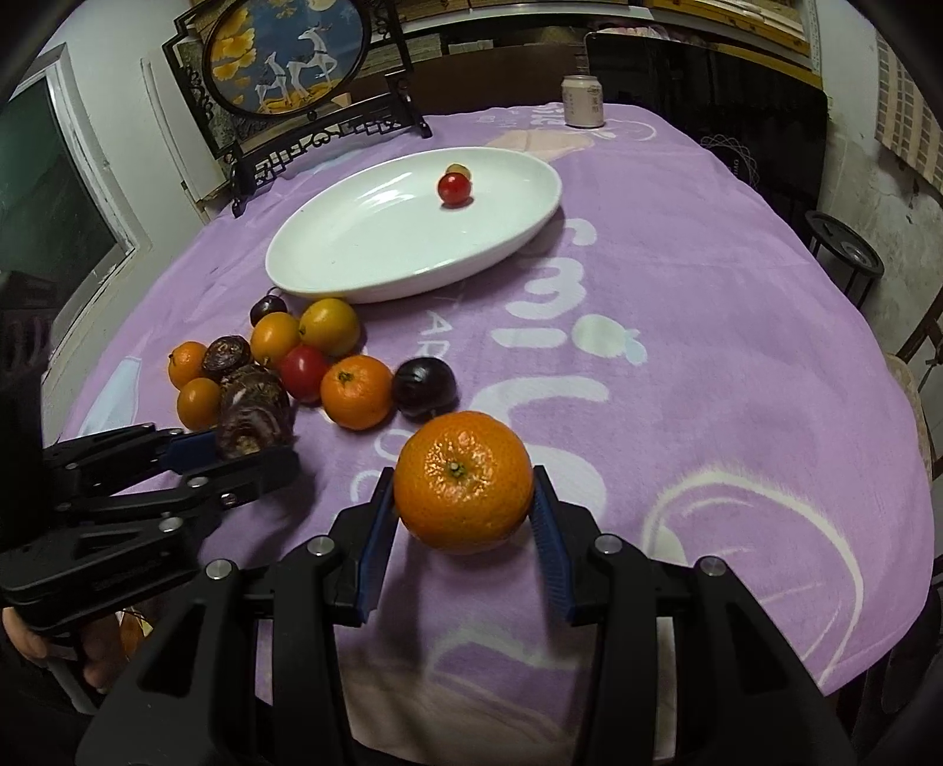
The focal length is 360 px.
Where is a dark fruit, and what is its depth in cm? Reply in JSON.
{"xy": [424, 384], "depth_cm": 16.5}
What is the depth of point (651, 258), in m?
0.220
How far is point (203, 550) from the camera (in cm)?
14.8
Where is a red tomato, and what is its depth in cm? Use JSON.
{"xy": [302, 368], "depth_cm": 18.8}
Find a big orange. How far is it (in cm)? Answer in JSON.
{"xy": [463, 479], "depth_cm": 10.0}
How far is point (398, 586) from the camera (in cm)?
12.8
